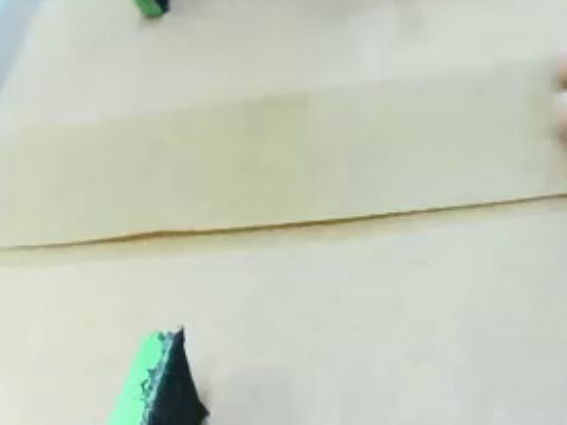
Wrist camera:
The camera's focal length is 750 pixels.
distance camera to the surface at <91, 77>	9.6 in.
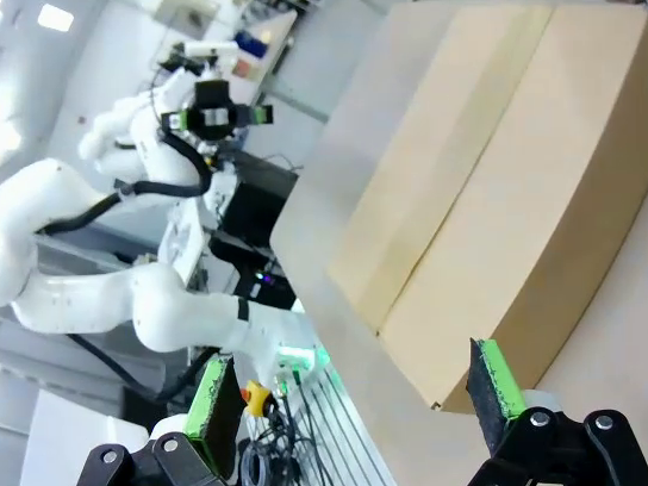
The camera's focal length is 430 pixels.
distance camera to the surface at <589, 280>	11.7 in.
